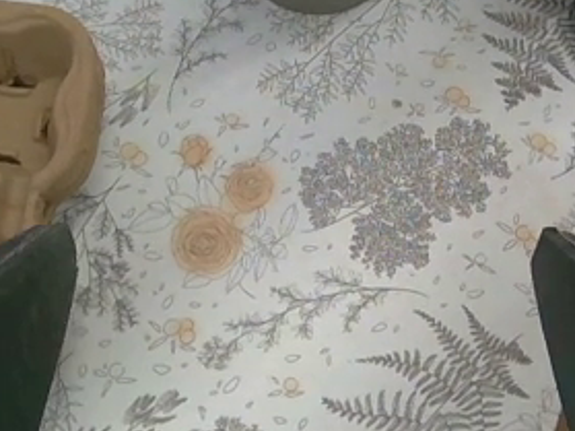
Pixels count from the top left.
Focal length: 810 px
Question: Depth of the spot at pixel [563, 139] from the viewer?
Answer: 49.9 cm.

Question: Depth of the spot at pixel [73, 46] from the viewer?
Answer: 41.3 cm.

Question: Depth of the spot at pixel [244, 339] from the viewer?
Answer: 45.5 cm.

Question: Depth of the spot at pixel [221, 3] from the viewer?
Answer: 51.1 cm.

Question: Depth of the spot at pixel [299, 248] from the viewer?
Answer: 47.1 cm.

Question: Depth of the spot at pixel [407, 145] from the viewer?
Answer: 49.2 cm.

